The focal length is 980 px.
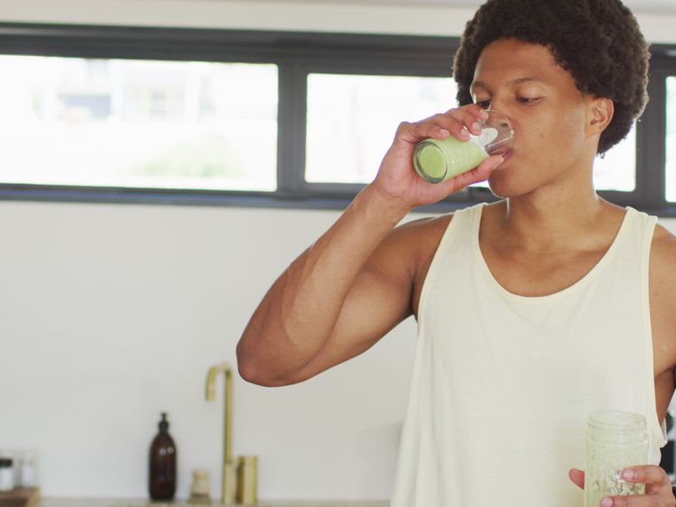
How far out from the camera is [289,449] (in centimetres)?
279

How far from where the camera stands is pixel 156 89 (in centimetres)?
291

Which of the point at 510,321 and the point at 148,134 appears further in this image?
the point at 148,134

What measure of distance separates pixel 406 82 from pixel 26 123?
113 centimetres

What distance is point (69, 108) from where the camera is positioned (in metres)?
2.91

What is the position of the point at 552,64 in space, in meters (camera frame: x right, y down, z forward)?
(0.27, -0.24, 1.24)

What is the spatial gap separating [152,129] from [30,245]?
1.58 ft

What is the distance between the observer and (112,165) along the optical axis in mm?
2912

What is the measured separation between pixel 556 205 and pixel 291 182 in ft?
5.43

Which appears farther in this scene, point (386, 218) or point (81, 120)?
point (81, 120)

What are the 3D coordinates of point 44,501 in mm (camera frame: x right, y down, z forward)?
(-815, 688, 2753)

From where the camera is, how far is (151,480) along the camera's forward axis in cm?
272

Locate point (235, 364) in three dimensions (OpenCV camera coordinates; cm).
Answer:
(-29, 31, 277)

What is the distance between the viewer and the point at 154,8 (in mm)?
2792

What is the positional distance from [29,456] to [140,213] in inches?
29.1

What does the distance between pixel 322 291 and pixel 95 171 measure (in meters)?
1.86

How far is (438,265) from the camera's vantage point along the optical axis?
1.29 m

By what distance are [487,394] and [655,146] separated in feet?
6.40

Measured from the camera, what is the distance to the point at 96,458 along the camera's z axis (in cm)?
279

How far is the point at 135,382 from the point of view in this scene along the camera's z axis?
2799 mm

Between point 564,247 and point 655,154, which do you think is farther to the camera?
point 655,154
